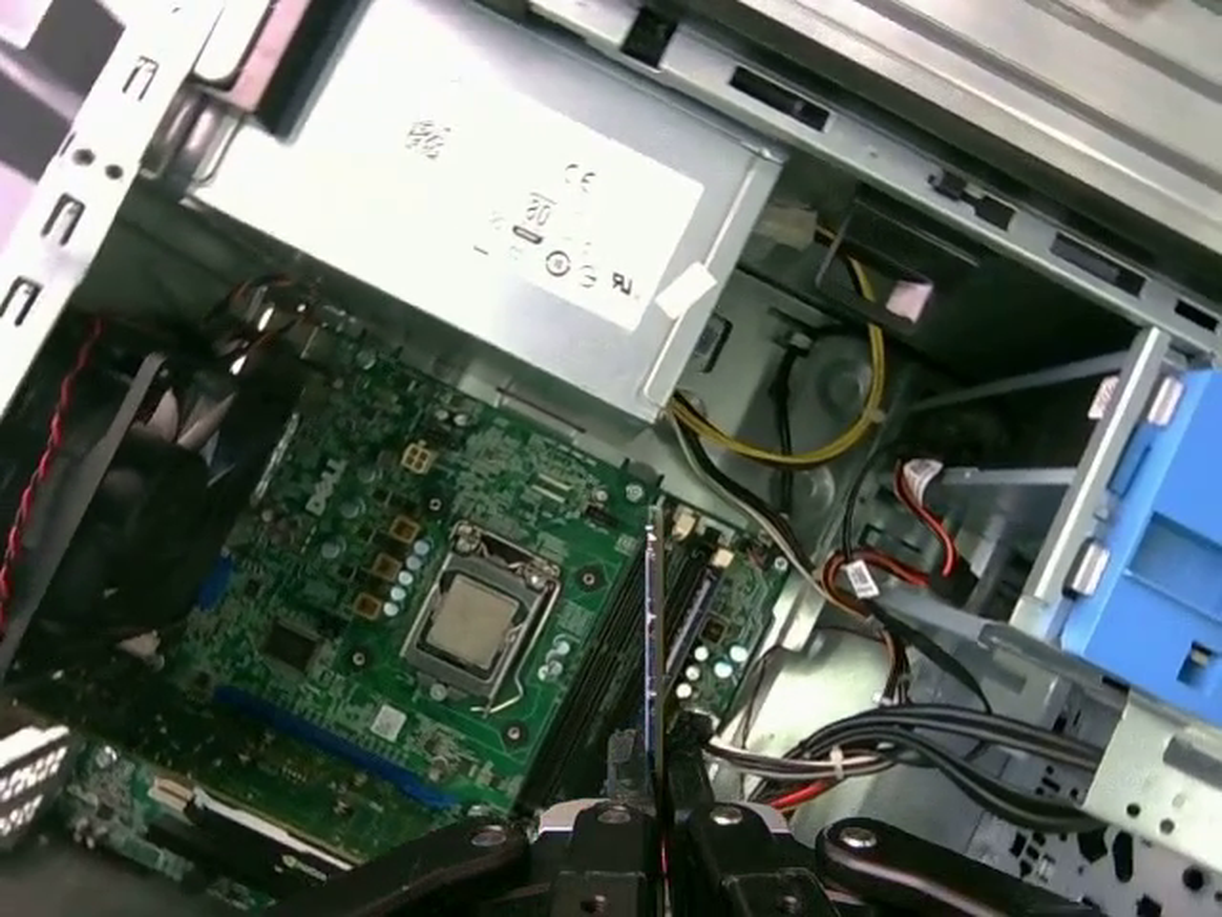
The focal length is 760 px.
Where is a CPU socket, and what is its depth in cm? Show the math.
Location: (489, 600)
Opposite edges: (445, 684), (514, 546)
Size in pixels = √((514 − 445)² + (684 − 546)²) = 154 px
Real size ≈ 6.6 cm
Depth = focal length × real size ÷ size in pixels = 760 × 6.6 ÷ 154 = 32.6 cm
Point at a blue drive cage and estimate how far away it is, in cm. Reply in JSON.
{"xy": [1148, 625], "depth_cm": 18.6}
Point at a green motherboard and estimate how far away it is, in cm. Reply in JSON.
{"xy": [422, 577], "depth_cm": 32.9}
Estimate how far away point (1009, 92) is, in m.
0.17
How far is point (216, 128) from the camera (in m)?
0.19
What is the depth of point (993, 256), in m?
0.20
